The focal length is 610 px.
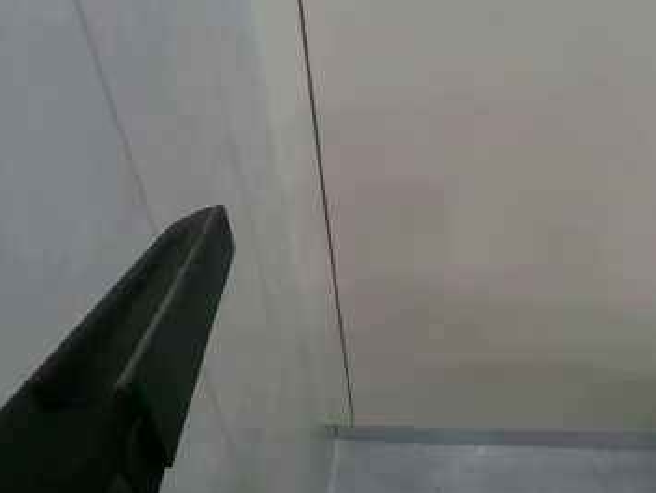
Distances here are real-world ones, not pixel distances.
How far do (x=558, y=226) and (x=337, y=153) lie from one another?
0.196 m

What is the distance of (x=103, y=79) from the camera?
235mm

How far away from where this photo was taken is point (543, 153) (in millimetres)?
453

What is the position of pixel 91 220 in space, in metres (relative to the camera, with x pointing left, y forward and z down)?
(0.083, 0.230, -0.009)

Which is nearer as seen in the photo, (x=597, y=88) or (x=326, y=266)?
(x=597, y=88)

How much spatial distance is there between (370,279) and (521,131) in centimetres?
19.4

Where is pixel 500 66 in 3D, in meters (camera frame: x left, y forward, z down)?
(-0.122, 0.414, -0.127)

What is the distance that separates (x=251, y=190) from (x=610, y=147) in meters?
0.271

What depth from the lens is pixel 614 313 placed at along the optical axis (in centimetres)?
54.8

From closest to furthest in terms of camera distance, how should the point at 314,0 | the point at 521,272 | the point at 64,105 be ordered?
the point at 64,105 → the point at 314,0 → the point at 521,272

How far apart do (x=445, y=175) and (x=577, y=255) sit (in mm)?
146

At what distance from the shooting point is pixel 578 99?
16.58 inches

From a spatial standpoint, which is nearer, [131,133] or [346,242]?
[131,133]

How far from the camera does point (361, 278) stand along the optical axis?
55.3 centimetres

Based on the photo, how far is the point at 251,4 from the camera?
407 millimetres

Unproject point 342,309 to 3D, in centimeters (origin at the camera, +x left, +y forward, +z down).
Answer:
(-1.6, 58.2, 6.0)

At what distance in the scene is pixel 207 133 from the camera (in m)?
0.332

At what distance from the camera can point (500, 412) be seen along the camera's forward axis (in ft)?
2.158

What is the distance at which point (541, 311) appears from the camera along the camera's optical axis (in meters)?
0.556

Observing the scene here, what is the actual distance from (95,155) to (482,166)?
313mm

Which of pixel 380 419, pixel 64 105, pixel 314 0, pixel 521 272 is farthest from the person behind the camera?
pixel 380 419

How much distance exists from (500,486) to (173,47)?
65.5 cm

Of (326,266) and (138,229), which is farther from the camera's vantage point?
(326,266)
